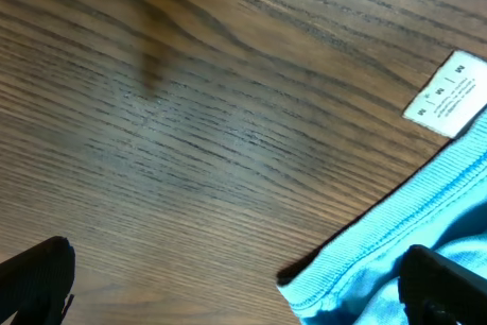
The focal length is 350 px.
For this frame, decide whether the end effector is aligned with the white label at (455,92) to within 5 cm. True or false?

false

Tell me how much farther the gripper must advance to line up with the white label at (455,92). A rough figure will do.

0.04 m more.

